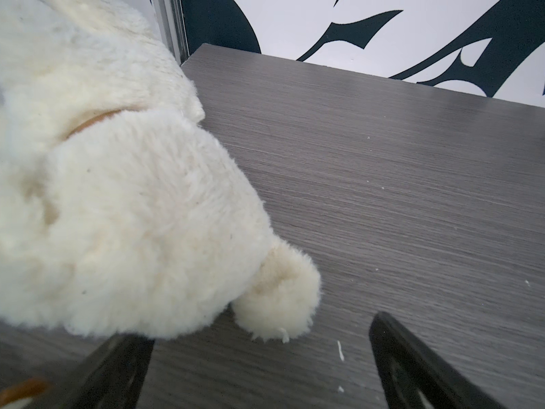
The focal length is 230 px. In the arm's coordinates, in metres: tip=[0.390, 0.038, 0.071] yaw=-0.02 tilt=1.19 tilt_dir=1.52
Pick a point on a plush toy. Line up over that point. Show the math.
Plush toy: at (83, 184)
Where the gripper would land: (249, 353)
Error right in the picture ≈ -0.064 m
Error up in the picture ≈ 0.032 m
Picture right, in the arm's axes = (cos(yaw), sin(yaw)) = (cos(-0.02), sin(-0.02)) = (1.000, -0.020)
Picture up, in the arm's axes = (-sin(yaw), cos(yaw)) = (0.020, 1.000)
Move = error right × picture right + error up × picture up = -0.064 × (1.000, -0.020) + 0.032 × (0.020, 1.000) = (-0.063, 0.033) m
New position = tip + move = (0.390, 0.038) + (-0.063, 0.033) = (0.327, 0.071) m
Distance to move = √((-0.063)² + 0.033²) = 0.071 m
Lined up to begin with (within 0.02 m)? 0.071 ≥ 0.02, so no
